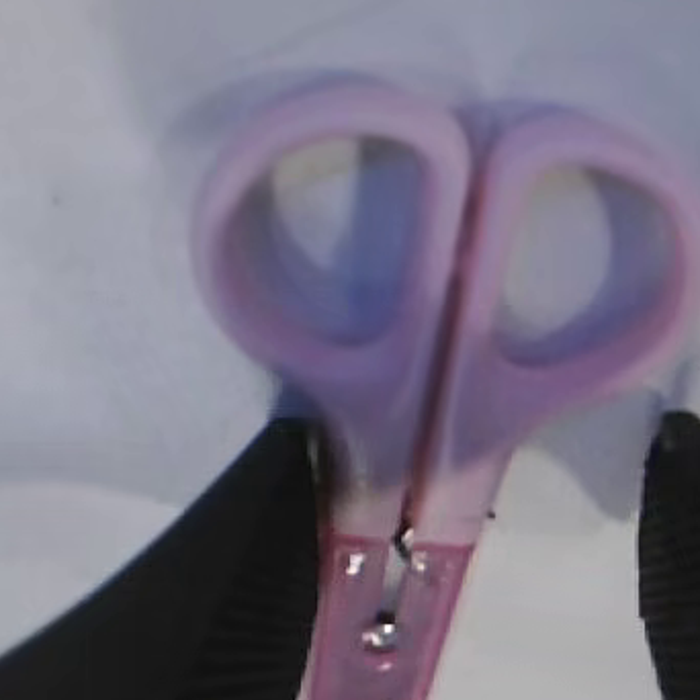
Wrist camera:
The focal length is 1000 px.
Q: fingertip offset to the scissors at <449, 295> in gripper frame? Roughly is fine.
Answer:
left 3 mm, then up 24 mm, then back 7 mm
